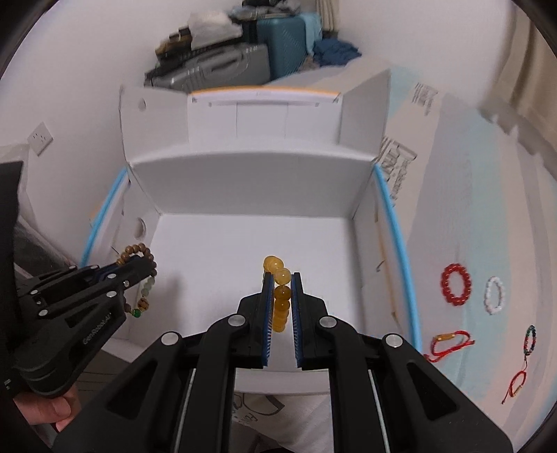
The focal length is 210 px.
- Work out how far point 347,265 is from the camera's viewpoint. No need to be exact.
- roughly 0.29 meters
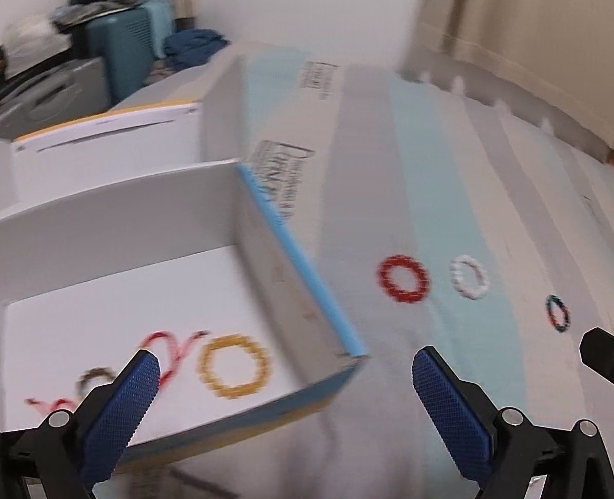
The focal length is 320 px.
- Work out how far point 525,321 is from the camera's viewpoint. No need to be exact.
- roughly 0.38 meters
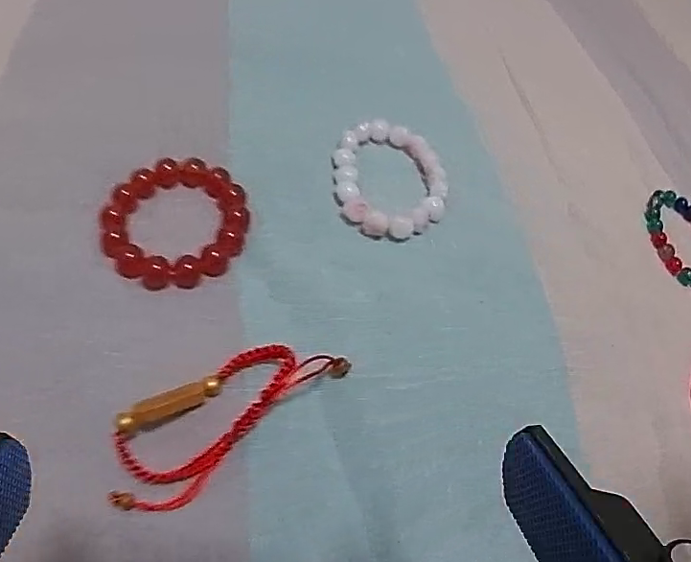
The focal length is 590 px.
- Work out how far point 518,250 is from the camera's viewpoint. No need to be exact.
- roughly 0.30 meters
